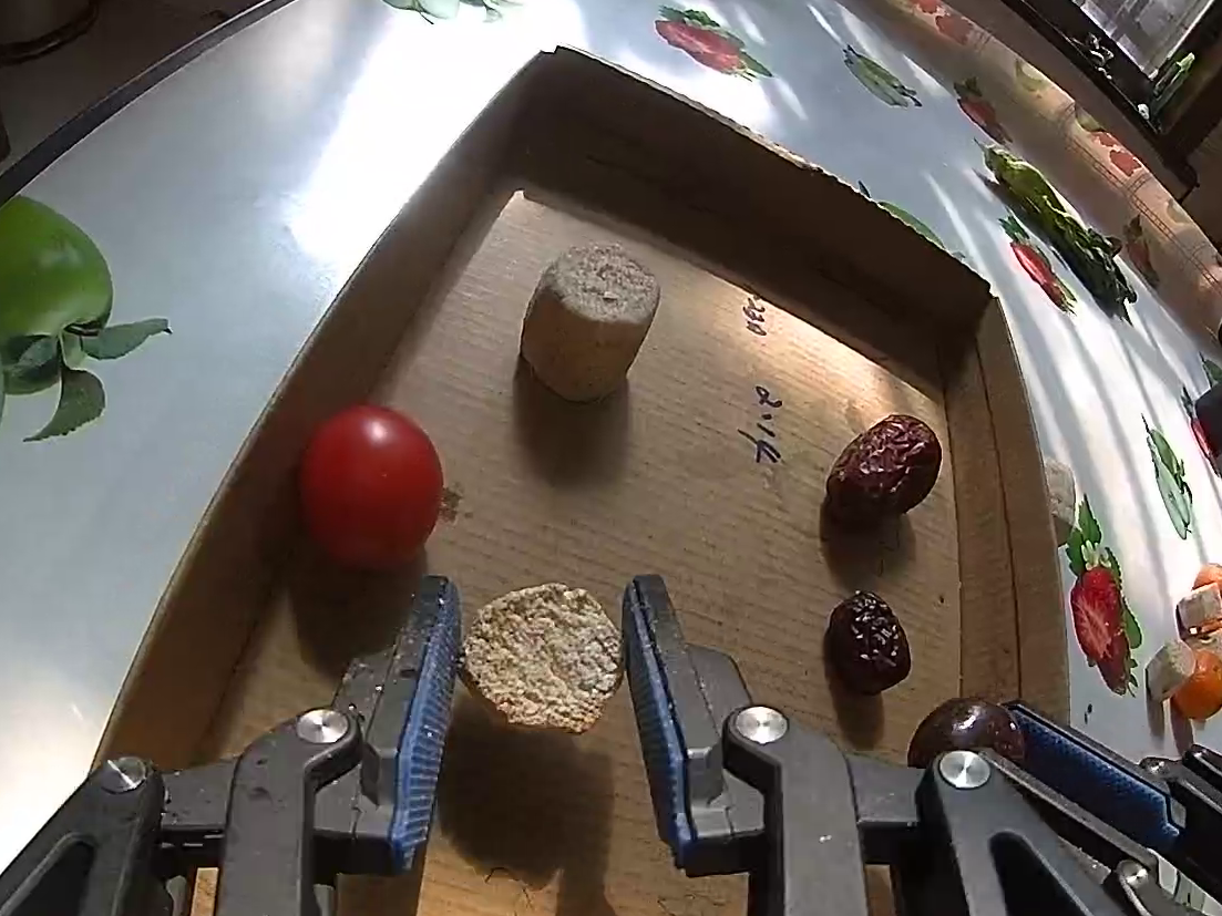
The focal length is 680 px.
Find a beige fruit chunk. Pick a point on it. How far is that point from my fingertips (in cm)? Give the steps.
Where the fingertips would meet: pixel (540, 594), depth ~ 13.1 cm
Beige fruit chunk: pixel (589, 312), depth ~ 15.7 cm
Ahead = object depth - fingertip depth = 15.7 - 13.1 = 2.6 cm
Right of the fingertips ~ 1.1 cm
Down from the fingertips ~ -5.9 cm
Straight-line distance = sqrt(ahead**2 + right**2 + down**2) = sqrt(2.6**2 + 1.1**2 + (-5.9)**2) = 6.5 cm
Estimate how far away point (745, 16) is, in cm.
40.9
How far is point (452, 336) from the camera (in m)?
0.18
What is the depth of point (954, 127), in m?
0.46
